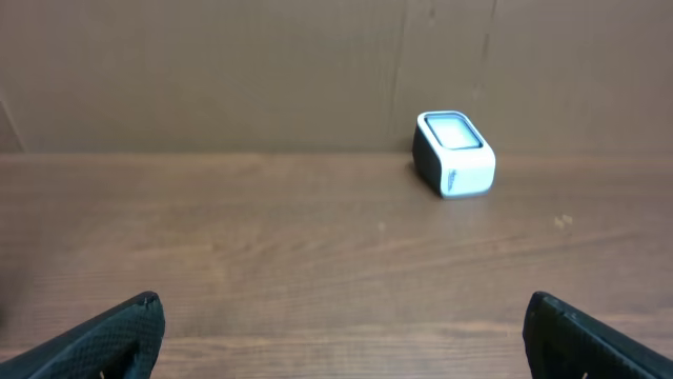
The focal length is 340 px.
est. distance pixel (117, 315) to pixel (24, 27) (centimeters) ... 66.6
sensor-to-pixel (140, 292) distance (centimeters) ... 32.4
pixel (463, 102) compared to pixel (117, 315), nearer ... pixel (117, 315)
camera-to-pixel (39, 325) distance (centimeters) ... 28.9
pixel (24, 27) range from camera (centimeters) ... 51.3
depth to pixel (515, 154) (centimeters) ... 64.5
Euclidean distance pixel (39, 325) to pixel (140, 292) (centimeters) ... 7.7
